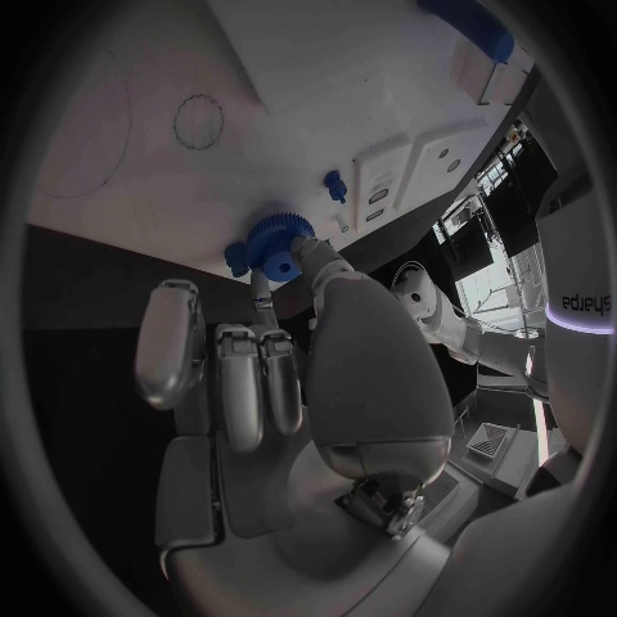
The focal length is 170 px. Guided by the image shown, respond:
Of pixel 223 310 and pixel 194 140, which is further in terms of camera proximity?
pixel 223 310

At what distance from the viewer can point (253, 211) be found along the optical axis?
122 mm

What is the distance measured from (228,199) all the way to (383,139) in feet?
0.401

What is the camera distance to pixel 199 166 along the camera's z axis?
2.75 inches

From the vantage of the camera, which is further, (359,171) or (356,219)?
(356,219)

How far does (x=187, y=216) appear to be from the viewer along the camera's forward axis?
0.092m

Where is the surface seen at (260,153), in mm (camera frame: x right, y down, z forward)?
(-25, -71, 82)

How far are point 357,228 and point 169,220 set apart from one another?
0.674 ft

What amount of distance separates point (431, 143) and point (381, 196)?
0.070 m

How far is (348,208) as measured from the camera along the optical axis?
0.176 m

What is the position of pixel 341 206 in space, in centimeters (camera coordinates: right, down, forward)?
(3.9, -8.4, 16.7)

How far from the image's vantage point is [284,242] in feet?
0.445

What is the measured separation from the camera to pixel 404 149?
0.106 m

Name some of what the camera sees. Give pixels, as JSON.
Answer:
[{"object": "gear", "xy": [271, 243]}]

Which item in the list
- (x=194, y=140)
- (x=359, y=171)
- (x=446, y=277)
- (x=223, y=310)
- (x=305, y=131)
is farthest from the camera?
(x=446, y=277)

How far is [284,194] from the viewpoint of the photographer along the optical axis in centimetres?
12.2

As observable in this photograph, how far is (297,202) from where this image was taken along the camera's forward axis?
0.446 ft

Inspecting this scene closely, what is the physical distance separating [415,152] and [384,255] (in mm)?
406
